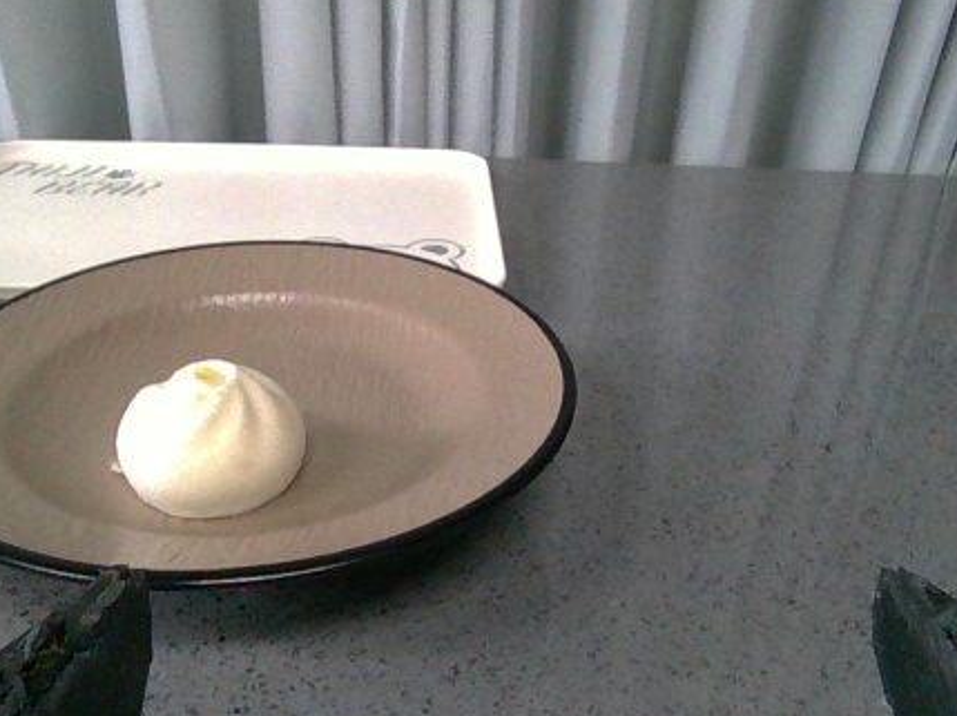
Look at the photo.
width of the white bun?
A grasp on the white bun requires a jaw opening of about 0.057 m.
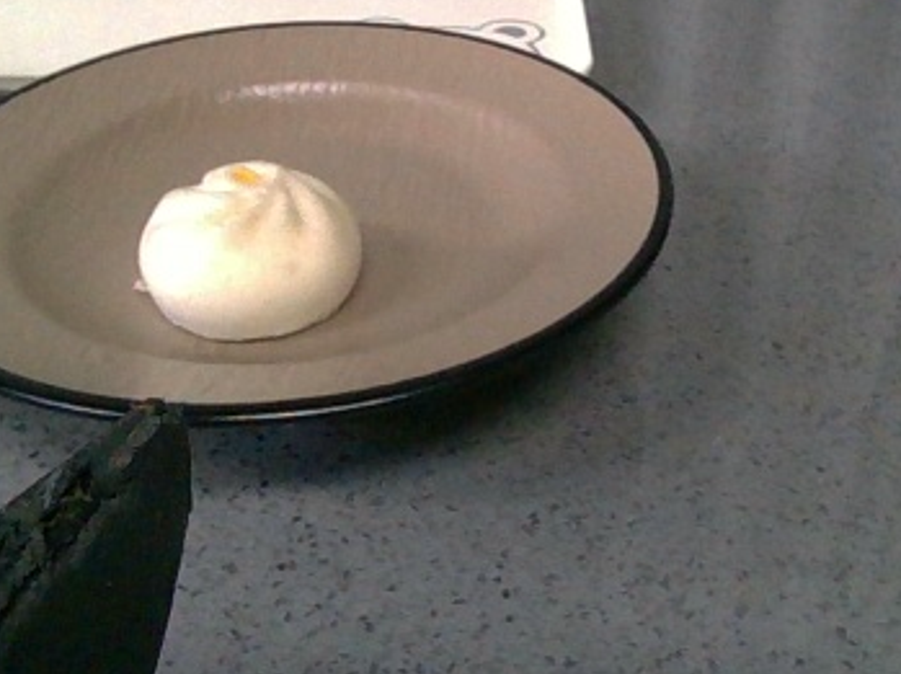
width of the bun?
A grasp on the bun requires a jaw opening of about 0.059 m.
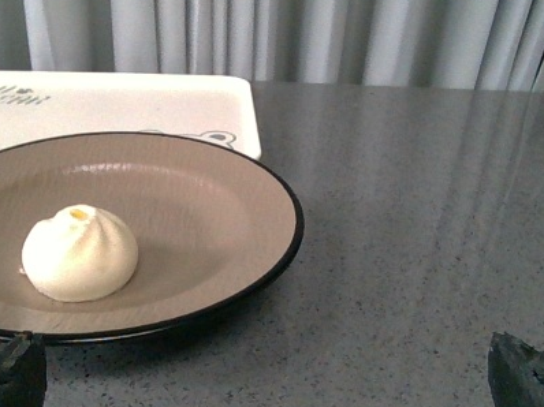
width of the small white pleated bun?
A grasp on the small white pleated bun requires a jaw opening of about 0.056 m.
